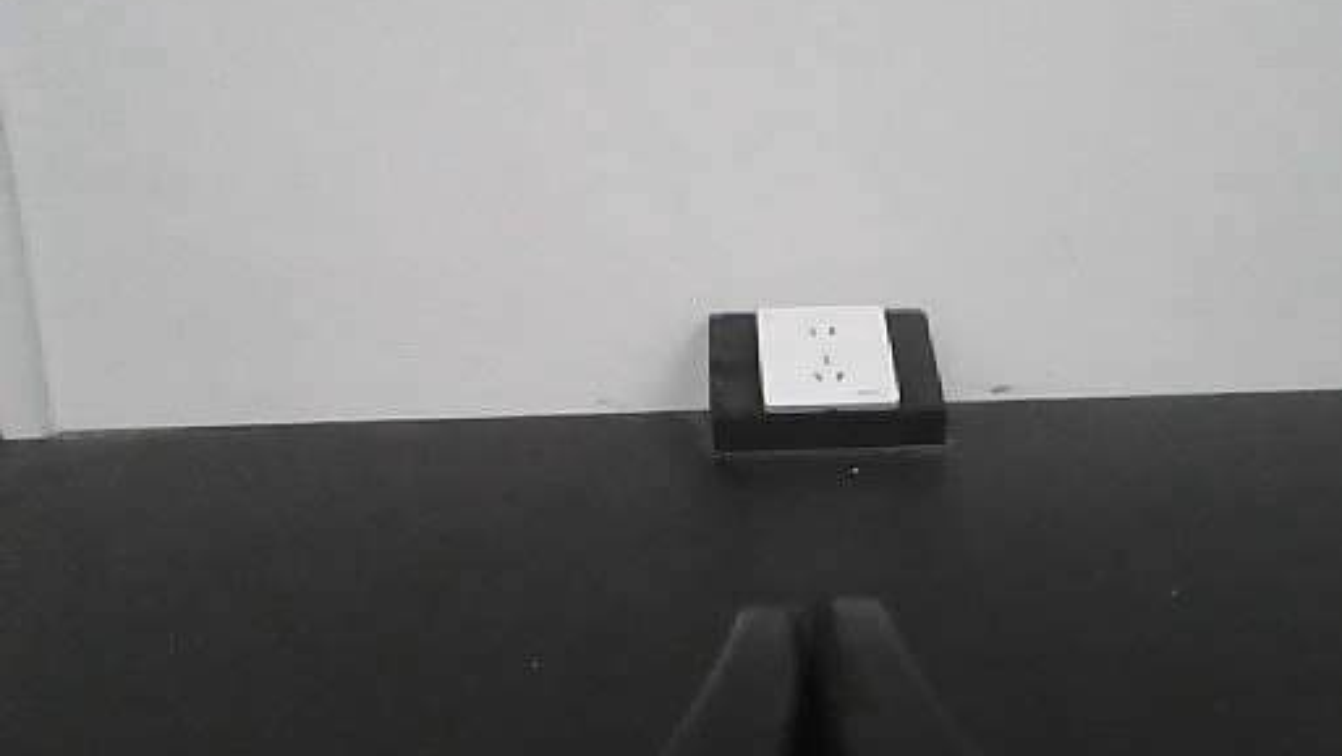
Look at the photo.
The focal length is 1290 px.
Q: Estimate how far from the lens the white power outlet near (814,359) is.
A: 838 mm
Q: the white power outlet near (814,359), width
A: 87 mm
